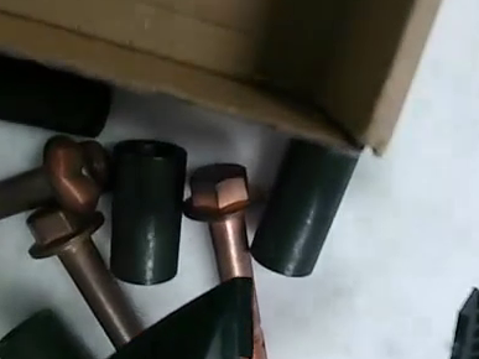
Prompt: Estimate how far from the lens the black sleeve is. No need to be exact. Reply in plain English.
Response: About 5 inches from the camera.

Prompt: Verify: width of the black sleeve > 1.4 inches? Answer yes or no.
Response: No

